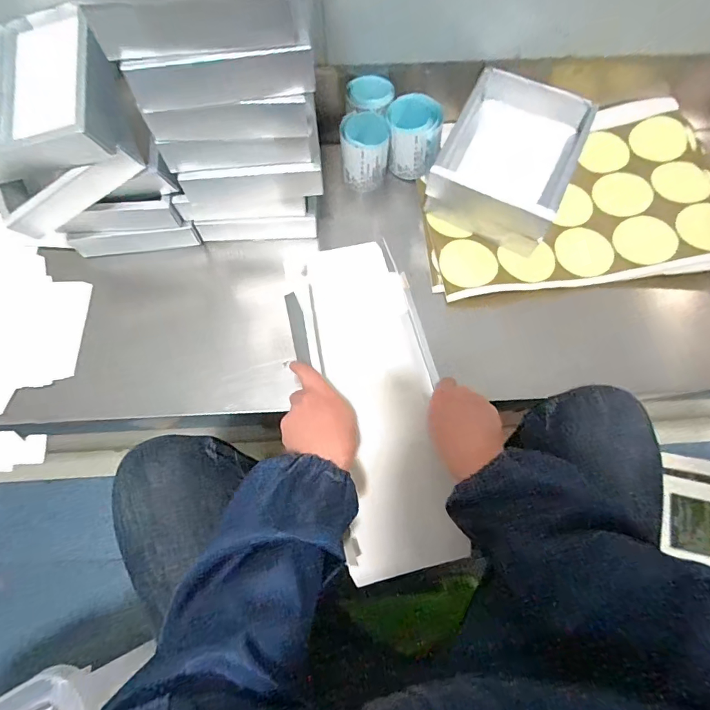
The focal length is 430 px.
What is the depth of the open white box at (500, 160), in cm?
59.7
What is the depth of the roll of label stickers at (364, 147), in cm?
60.6
